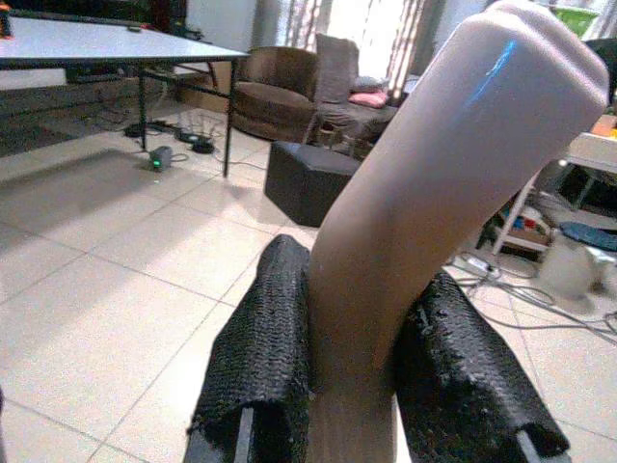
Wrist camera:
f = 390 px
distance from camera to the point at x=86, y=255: 130 cm
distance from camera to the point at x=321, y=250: 7 cm
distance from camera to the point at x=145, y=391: 92 cm
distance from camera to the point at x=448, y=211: 6 cm
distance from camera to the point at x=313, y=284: 7 cm
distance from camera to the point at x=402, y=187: 6 cm
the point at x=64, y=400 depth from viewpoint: 87 cm
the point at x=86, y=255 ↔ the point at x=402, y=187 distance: 145 cm
